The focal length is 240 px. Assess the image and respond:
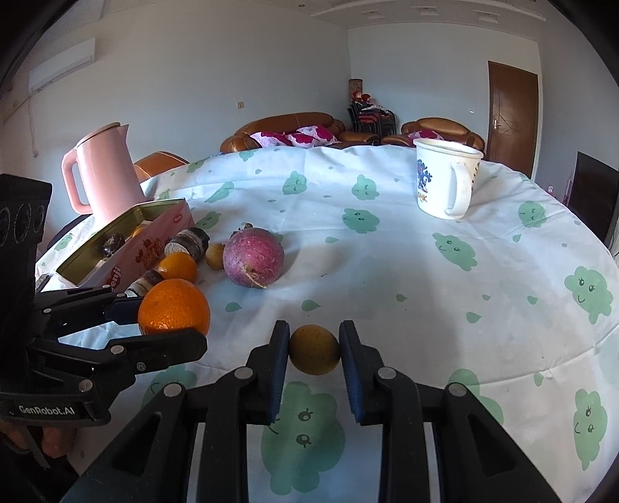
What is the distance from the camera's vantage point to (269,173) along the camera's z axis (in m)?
0.421

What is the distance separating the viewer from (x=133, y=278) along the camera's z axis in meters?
0.216

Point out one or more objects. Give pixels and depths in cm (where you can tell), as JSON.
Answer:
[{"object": "pink kettle", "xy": [103, 174]}, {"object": "small yellow-brown round fruit", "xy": [314, 349], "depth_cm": 10.7}]

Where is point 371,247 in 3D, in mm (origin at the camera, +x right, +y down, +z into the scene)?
(60, -19, 234)

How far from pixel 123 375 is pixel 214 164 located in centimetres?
48.2

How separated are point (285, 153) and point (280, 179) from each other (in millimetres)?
59

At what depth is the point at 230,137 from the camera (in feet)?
8.027

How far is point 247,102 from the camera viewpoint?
2438mm

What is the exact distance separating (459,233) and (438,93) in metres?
4.189

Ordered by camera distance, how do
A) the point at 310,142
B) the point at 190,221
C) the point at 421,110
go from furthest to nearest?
the point at 421,110, the point at 310,142, the point at 190,221

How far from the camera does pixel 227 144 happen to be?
237.4 centimetres

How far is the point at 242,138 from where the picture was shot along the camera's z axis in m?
2.332

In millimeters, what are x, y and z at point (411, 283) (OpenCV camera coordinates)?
(83, 14, 189)

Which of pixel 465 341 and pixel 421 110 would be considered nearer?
pixel 465 341

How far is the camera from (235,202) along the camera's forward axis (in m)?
0.372

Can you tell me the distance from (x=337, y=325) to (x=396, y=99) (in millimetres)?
4529

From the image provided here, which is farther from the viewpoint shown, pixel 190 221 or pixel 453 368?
pixel 190 221

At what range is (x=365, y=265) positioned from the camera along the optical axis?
0.213 m
